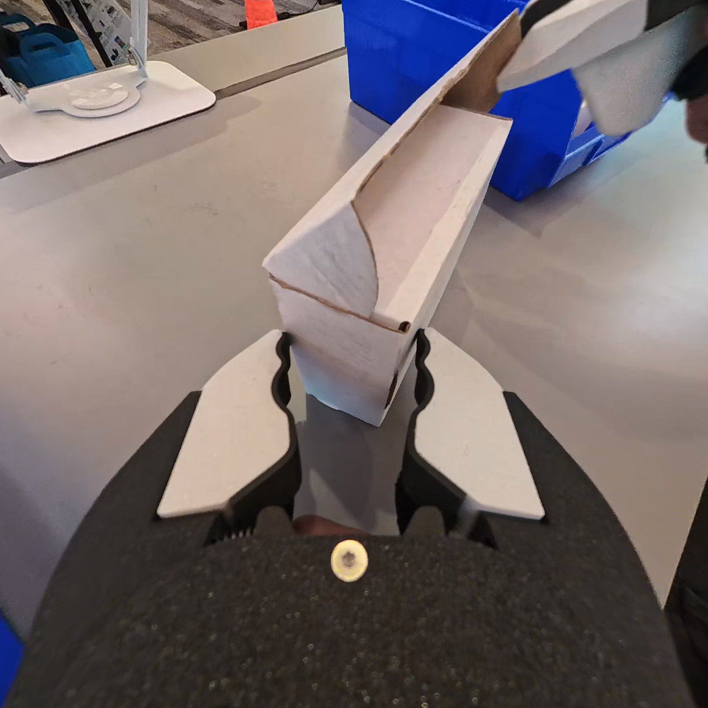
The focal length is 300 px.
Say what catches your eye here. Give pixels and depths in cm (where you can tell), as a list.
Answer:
- blue bin (421, 57): 28.0 cm
- white mailer box (383, 268)

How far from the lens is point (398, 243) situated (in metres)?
0.108

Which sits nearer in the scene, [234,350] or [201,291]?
[234,350]

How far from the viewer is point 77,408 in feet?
0.595

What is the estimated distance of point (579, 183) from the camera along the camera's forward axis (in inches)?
12.27

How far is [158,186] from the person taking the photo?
0.945 ft

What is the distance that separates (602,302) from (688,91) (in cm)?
14.0

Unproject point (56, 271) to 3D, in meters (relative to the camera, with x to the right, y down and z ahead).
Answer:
(-0.233, -0.064, 0.232)

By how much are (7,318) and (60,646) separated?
272mm

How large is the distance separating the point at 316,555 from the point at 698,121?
25.4 centimetres

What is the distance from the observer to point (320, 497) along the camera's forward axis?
0.162m

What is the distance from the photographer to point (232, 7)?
256.5 cm

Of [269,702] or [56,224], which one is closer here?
[269,702]

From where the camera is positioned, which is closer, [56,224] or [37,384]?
[37,384]

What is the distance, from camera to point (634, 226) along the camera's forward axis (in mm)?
279

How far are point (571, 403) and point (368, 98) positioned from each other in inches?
15.76

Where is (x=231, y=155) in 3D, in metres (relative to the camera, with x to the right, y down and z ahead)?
(-0.132, -0.213, 0.318)

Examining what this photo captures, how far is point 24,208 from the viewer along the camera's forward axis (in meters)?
0.267
